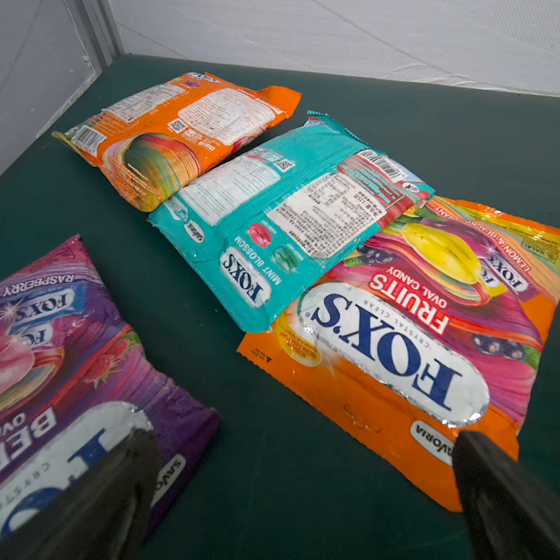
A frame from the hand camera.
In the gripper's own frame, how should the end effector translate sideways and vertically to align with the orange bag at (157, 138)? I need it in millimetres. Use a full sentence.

The in-plane displacement from the gripper axis to the orange bag at (157, 138) amounts to 115 millimetres to the left and 64 millimetres up.

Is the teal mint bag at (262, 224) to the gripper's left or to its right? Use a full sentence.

Relative to the gripper, the teal mint bag at (262, 224) is on the left.

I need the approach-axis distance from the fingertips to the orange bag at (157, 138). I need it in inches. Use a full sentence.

The forward offset of the orange bag at (157, 138) from the gripper's fingertips along the approach axis is 7.7 inches.

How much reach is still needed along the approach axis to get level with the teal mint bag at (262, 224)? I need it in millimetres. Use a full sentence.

The approach-axis offset between the TCP and the teal mint bag at (262, 224) is 117 millimetres.

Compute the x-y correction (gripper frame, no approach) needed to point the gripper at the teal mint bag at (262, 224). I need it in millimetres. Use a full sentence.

To line the gripper up with the teal mint bag at (262, 224) in its own frame, it should move 26 millimetres to the left and 26 millimetres up.

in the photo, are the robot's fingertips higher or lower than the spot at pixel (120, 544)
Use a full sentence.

The robot's fingertips are higher in the photo.

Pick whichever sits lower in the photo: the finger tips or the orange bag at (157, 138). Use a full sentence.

In the photo, the finger tips appear lower than the orange bag at (157, 138).

